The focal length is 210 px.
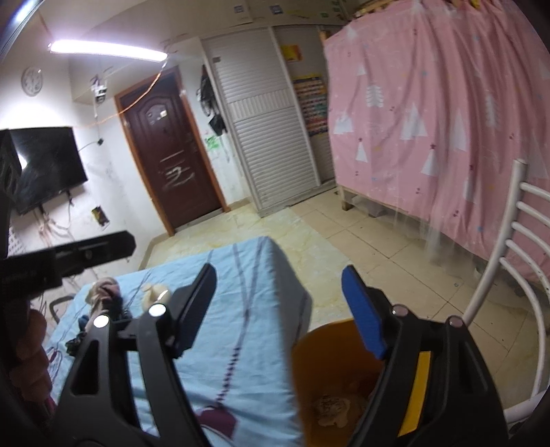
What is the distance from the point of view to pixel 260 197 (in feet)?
7.146

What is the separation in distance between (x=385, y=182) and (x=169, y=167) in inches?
94.02

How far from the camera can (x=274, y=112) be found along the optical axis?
1.920 m

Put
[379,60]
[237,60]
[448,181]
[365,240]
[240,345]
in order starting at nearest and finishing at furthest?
1. [240,345]
2. [448,181]
3. [379,60]
4. [365,240]
5. [237,60]

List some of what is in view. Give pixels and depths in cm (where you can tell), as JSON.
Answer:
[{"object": "TV", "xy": [41, 165]}, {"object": "brown door", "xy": [172, 155], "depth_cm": 234.1}, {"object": "shuttered wardrobe", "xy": [268, 138], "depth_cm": 199.0}, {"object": "white slatted chair", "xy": [506, 230]}, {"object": "yellow bin", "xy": [327, 358], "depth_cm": 31.6}]

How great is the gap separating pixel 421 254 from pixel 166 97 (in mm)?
3043

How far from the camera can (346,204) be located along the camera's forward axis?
6.064ft

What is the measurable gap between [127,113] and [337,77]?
2423 millimetres

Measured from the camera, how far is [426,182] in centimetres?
92.2

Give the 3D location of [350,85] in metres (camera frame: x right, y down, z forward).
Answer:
(0.514, -0.944, 1.249)

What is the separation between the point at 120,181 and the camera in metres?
2.086

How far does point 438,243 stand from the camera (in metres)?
0.918

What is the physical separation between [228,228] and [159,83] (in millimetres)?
2061

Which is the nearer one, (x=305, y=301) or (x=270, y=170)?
(x=305, y=301)

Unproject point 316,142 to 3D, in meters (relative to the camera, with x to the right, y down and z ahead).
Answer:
(0.416, -0.820, 2.207)

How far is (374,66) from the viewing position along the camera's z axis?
0.989 m

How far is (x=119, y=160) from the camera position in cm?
200.4

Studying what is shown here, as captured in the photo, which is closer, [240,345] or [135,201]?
[240,345]
